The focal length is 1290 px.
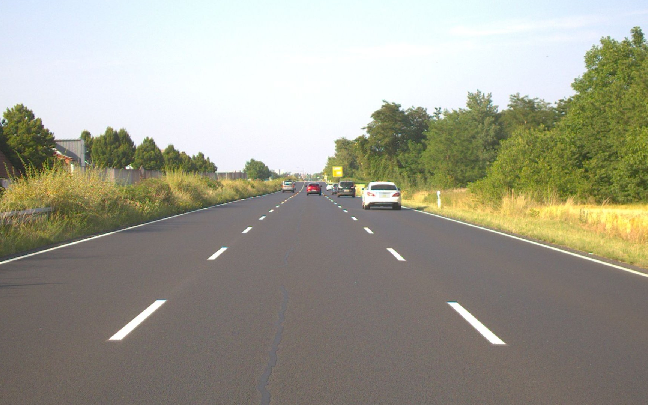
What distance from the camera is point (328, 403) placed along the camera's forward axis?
28.1ft

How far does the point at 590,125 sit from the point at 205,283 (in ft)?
209

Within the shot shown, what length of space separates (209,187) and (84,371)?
198 feet

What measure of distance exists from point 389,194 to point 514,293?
4652 cm

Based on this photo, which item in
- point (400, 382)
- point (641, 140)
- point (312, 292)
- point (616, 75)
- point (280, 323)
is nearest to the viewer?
point (400, 382)

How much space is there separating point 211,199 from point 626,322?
55.7m

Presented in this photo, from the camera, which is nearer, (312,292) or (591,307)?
(591,307)

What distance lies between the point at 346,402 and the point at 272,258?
15017mm

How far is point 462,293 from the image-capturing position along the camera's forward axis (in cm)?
1701

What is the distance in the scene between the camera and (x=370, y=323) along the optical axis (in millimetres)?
13432

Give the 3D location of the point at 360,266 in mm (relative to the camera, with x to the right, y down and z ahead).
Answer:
(618, 1069, 21639)

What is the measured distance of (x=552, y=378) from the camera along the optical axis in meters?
9.77

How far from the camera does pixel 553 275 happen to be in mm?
20090

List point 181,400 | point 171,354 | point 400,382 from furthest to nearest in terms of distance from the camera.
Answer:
point 171,354 > point 400,382 > point 181,400

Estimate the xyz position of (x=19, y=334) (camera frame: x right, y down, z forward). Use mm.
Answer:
(-2892, 1247, 12206)

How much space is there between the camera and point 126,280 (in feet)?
60.8

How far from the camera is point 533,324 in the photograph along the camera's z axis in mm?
13519

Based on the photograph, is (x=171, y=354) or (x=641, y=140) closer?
(x=171, y=354)

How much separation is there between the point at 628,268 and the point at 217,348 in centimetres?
1212

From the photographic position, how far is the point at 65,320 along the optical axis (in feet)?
43.9

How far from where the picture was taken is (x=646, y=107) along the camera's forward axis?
7019 centimetres

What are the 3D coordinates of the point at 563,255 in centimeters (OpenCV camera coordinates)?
(474, 104, 2554)

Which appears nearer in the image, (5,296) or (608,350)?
(608,350)
